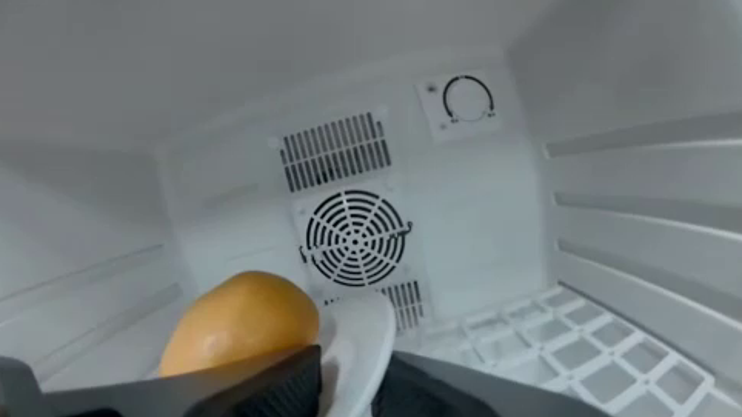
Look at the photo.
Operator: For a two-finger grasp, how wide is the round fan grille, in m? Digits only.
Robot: 0.08
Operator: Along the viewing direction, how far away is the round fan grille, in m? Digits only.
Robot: 0.18
